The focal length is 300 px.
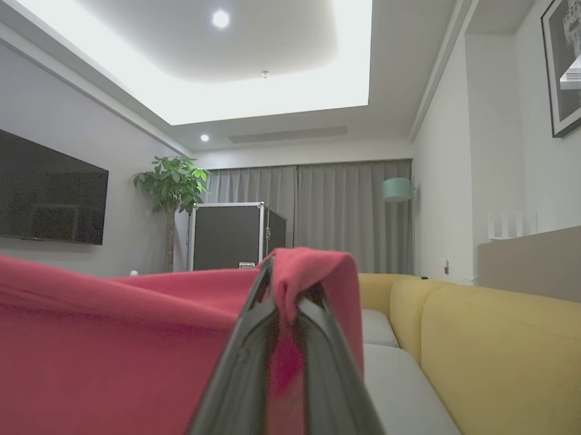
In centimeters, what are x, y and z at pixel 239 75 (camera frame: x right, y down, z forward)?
(-46.8, -130.5, 284.2)

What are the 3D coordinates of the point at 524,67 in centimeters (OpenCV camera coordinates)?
(128.5, -82.4, 168.1)

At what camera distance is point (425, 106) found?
2.840 metres

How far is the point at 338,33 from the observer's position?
2300 millimetres

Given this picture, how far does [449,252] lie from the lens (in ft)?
6.828

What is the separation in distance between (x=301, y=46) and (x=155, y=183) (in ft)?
6.571

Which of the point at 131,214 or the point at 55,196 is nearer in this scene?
the point at 55,196

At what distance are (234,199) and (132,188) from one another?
4.287 ft

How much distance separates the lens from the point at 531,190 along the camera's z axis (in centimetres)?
157.0

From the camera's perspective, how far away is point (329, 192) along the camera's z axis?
12.543 ft

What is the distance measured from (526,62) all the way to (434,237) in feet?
4.277

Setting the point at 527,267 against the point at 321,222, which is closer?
the point at 527,267

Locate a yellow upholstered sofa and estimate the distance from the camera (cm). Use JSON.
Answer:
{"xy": [531, 350], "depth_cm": 52.7}

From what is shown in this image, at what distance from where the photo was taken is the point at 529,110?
5.344ft

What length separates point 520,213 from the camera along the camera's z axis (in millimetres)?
1559

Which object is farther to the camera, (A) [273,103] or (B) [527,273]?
(A) [273,103]

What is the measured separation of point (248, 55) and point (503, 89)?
187.8 cm

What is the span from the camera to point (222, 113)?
343.5 cm
